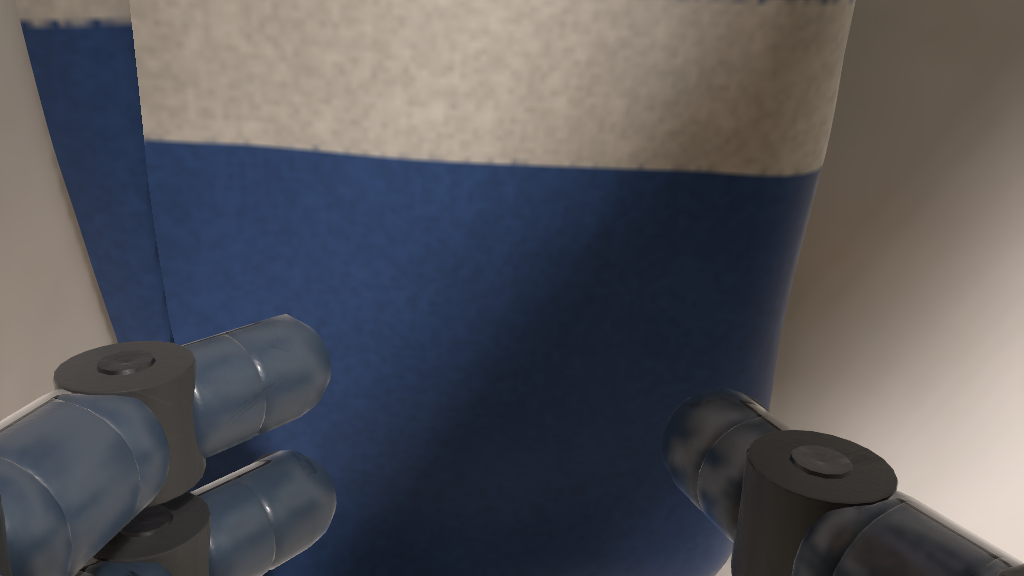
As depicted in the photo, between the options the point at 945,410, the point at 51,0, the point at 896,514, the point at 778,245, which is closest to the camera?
the point at 896,514

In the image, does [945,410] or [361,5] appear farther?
[945,410]

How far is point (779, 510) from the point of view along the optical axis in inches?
3.86

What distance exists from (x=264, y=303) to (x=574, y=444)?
8.3cm

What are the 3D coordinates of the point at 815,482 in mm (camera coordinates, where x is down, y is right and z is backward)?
(24, 37, -98)

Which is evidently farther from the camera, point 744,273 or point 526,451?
point 526,451

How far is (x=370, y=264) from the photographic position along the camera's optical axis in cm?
17.3

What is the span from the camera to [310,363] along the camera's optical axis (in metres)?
0.114

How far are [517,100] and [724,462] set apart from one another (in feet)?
0.279

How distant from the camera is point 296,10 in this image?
15.0 centimetres

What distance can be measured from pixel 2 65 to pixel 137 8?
0.045 metres

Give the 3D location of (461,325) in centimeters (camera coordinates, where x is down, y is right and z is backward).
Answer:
(0.9, -1.2, -18.2)

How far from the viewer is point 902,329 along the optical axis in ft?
0.718

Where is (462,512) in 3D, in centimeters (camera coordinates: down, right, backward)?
(5.8, -1.3, -20.6)

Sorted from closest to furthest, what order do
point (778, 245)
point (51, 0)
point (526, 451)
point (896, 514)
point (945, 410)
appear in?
1. point (896, 514)
2. point (51, 0)
3. point (778, 245)
4. point (526, 451)
5. point (945, 410)

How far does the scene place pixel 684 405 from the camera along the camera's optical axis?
123 millimetres

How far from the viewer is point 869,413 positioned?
231 mm

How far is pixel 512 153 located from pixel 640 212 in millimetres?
31

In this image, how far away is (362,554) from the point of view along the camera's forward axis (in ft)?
0.672

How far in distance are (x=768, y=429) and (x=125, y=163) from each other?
13.3 cm

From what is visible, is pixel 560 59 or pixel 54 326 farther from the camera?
pixel 54 326

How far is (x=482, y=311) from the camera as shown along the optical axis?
0.595 ft

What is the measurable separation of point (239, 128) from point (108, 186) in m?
0.032
